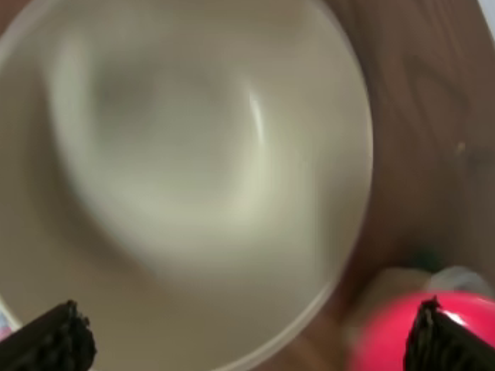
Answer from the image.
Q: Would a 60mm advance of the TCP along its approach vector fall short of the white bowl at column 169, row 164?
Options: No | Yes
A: Yes
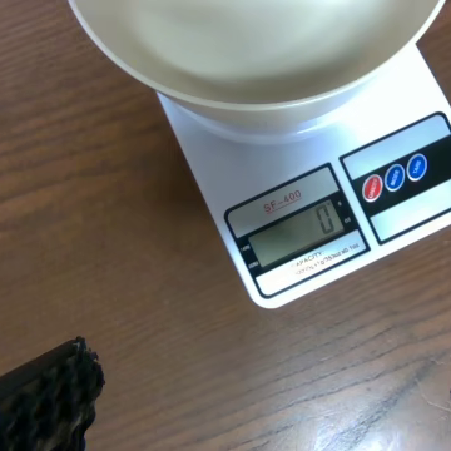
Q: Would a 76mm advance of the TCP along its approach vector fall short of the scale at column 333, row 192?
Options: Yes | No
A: Yes
